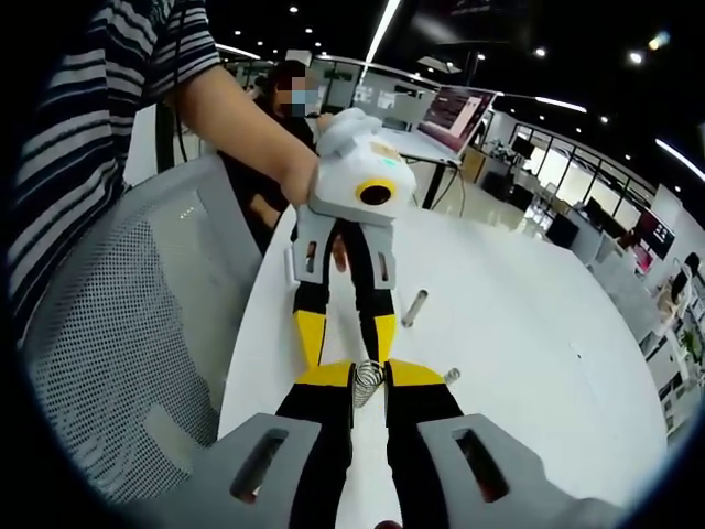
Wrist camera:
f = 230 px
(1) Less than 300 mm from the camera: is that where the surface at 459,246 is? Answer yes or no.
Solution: no
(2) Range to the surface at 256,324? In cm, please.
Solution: From the viewpoint of this photo, the surface at 256,324 is 24.4 cm away.
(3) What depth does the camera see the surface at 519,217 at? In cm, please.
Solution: The surface at 519,217 appears at a camera distance of 362.4 cm.
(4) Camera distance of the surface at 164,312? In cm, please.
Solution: The distance from the camera to the surface at 164,312 is 15.9 cm.
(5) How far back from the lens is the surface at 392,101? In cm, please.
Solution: In this image, the depth of the surface at 392,101 is roughly 402.3 cm.
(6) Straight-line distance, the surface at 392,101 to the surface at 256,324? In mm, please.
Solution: The surface at 256,324 lies at a distance from the surface at 392,101 of about 5155 mm.
